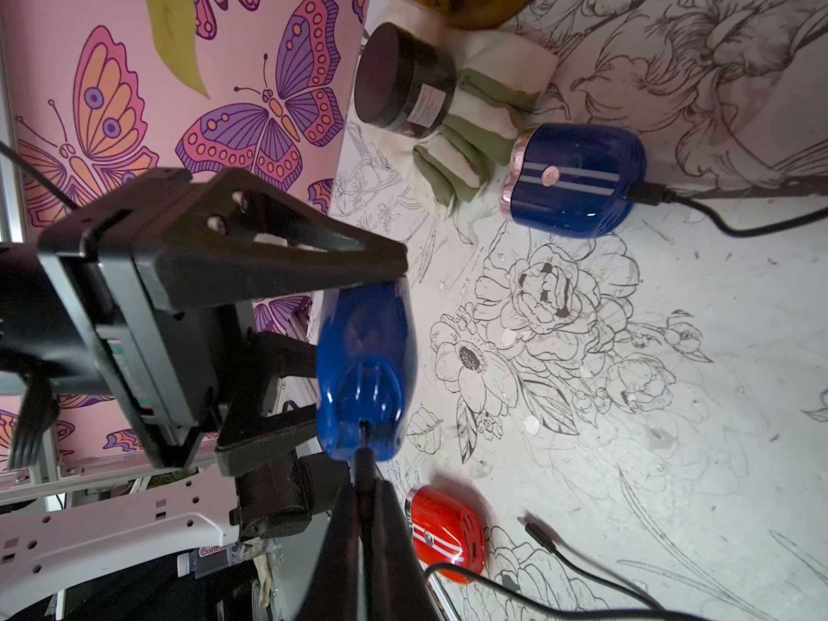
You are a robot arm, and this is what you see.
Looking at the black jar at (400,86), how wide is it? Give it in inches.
3.3 inches.
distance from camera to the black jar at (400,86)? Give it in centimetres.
27.0 centimetres.
